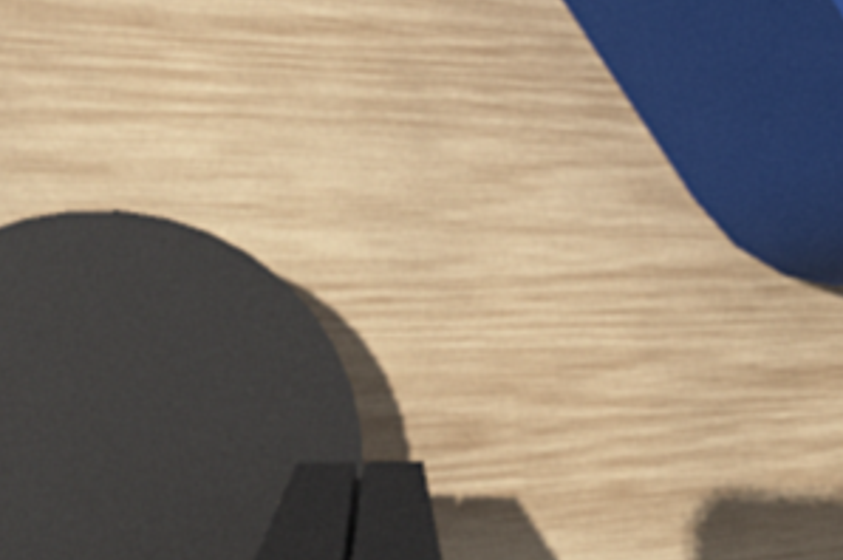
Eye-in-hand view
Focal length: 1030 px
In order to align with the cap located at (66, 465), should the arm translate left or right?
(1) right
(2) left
2
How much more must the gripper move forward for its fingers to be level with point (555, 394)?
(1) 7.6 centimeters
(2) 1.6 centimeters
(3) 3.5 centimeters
3
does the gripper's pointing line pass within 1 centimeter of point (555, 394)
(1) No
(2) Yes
1
